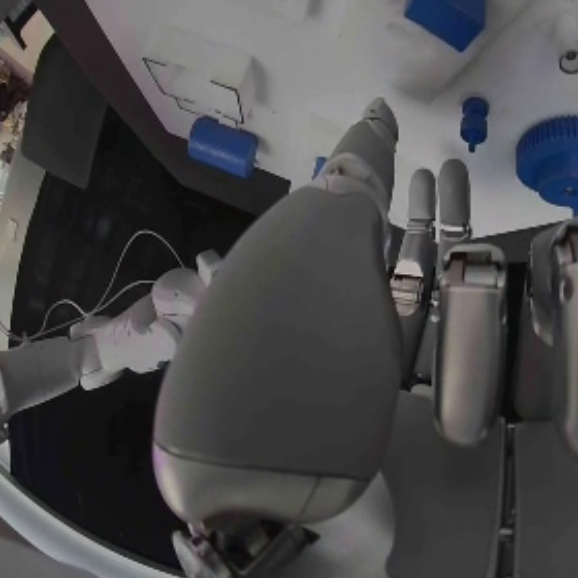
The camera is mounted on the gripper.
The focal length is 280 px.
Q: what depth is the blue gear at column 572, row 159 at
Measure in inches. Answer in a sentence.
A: The camera sees the blue gear at column 572, row 159 at a depth of 2.9 in.
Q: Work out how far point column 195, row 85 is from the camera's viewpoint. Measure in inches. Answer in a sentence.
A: The camera is separated from point column 195, row 85 by 5.8 in.
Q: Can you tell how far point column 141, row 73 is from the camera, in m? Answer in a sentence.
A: Point column 141, row 73 is at a depth of 0.193 m.
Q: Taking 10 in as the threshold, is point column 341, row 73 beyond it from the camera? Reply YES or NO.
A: NO
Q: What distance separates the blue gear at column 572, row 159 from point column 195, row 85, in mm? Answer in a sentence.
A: distance from the blue gear at column 572, row 159 to point column 195, row 85 is roughly 211 mm
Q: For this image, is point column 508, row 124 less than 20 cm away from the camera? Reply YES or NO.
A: YES
